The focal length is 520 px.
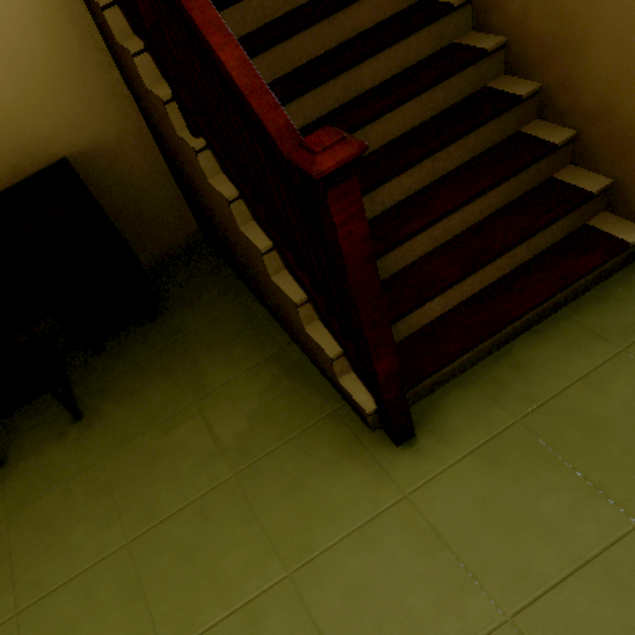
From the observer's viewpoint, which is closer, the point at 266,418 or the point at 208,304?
the point at 266,418

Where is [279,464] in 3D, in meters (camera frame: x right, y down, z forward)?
(-0.15, 0.60, 2.05)

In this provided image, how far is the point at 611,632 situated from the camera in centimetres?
137

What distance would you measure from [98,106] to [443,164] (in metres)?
1.81

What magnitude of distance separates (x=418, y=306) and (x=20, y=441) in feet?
6.86

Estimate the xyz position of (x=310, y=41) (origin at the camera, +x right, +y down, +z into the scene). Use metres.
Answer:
(-0.04, -1.17, 2.44)

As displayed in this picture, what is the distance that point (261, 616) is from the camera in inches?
63.9

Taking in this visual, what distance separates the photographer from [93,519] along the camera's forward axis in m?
2.08

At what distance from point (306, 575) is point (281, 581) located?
0.29 ft

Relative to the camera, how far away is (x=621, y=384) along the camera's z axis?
1929 mm

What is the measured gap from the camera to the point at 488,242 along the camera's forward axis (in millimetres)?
2219

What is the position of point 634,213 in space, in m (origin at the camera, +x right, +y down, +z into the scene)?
(1.29, -0.41, 2.28)

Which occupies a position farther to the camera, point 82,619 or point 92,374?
point 92,374

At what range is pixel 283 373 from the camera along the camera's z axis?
242 centimetres

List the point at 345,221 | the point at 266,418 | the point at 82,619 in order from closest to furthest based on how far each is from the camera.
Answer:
the point at 345,221, the point at 82,619, the point at 266,418

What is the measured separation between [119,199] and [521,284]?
2.26 m

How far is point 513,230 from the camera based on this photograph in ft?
7.31

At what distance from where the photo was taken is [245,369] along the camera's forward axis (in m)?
2.50

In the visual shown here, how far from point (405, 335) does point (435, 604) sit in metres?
1.03

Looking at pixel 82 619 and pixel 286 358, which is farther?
pixel 286 358

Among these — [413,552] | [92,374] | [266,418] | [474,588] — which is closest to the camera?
[474,588]

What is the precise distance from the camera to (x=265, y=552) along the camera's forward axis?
1788 mm

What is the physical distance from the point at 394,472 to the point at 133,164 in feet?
7.52
